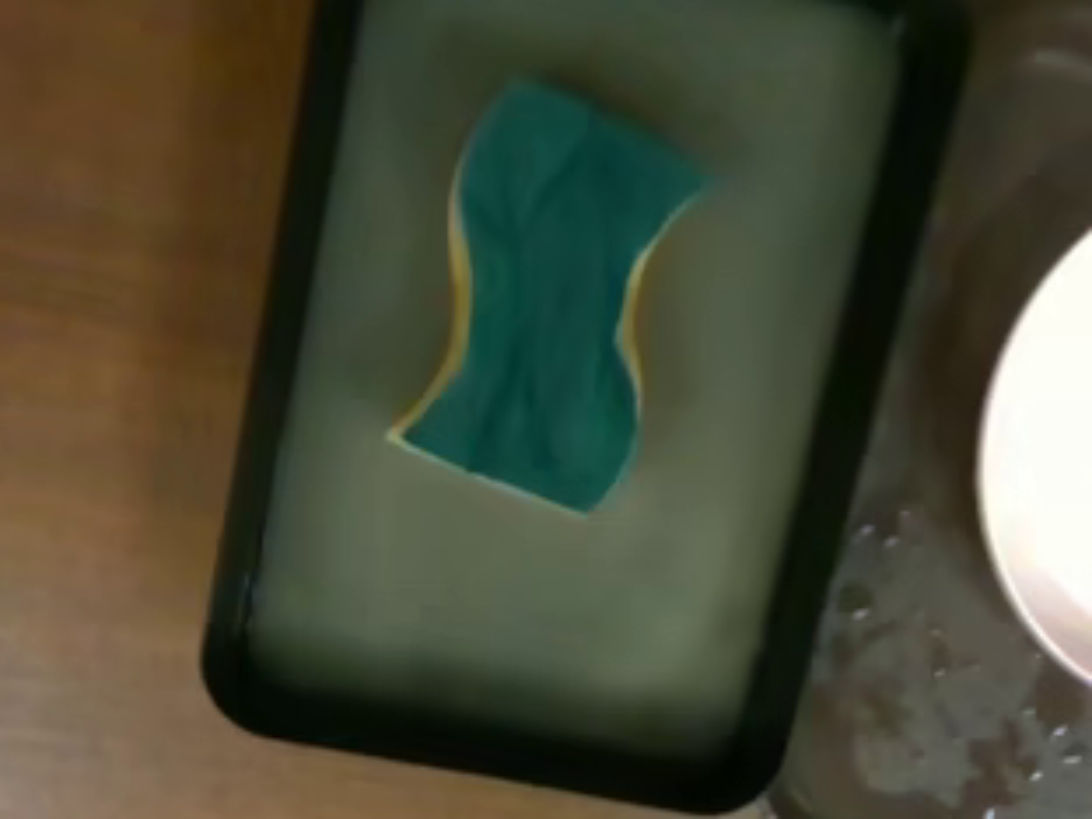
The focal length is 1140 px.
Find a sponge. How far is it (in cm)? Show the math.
Pixel: (544, 292)
Edges: (499, 485), (600, 106)
Size in pixels = sqrt((600 - 499)^2 + (485 - 106)^2) = 392 px
True size ≈ 11.5 cm
Depth = focal length * true size / size in pixels = 1140 * 11.5 / 392 = 33.4 cm
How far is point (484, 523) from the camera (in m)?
0.380
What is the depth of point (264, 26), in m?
0.350
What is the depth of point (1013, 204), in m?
0.380
